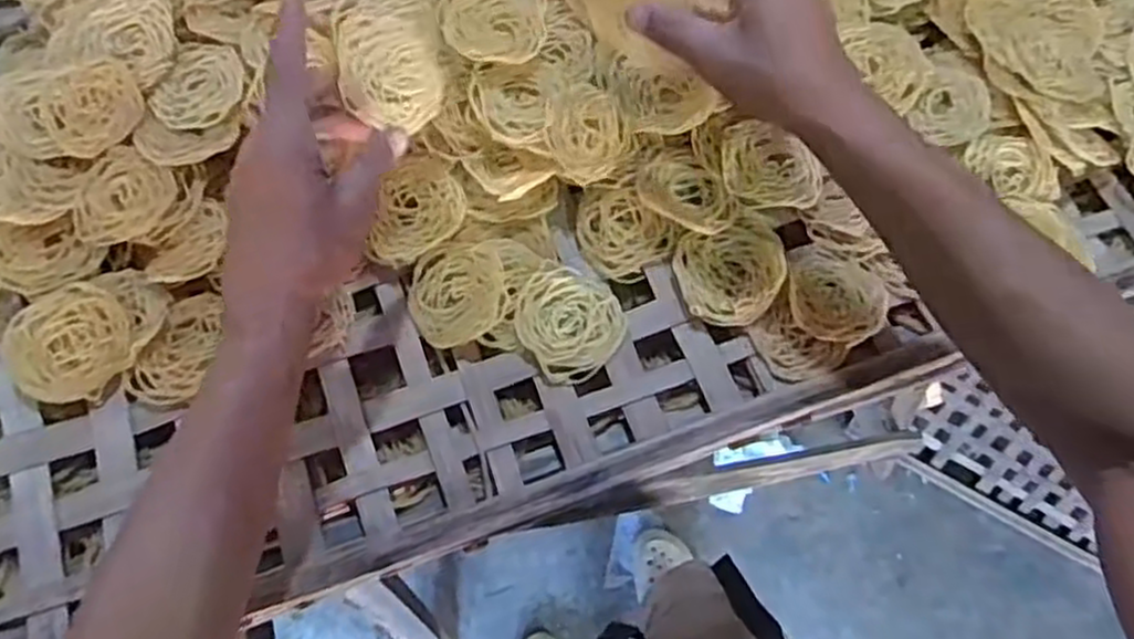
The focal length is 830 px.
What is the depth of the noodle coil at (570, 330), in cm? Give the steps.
Opposite edges: (525, 284), (607, 361)
Real size ≈ 7.0 cm
Apparent size = √((607 − 525)² + (361 − 284)²) = 112 px
Depth = focal length × real size ÷ apparent size = 830 × 7.0 ÷ 112 = 51.9 cm
